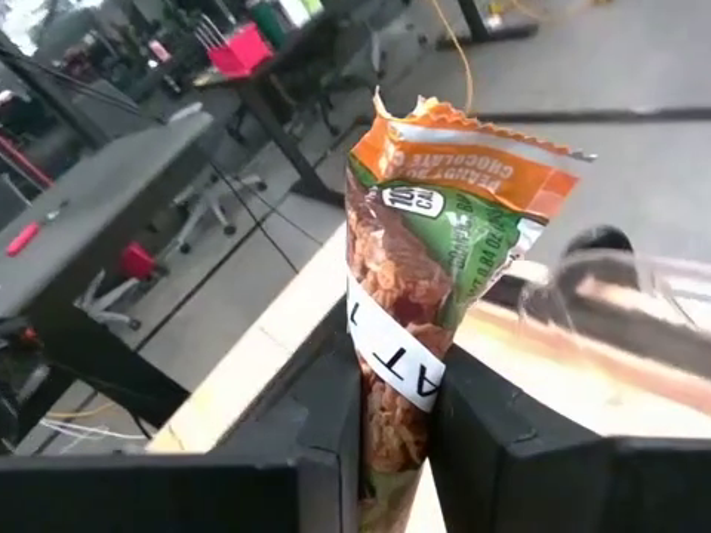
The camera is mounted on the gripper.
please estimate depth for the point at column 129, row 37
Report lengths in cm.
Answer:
294
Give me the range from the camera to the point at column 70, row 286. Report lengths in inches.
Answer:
24
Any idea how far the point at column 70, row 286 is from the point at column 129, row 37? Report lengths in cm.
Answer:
293
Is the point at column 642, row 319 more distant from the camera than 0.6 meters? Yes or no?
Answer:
no
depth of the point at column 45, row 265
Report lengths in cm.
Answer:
64
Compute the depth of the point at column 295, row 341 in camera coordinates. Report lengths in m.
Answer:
0.47
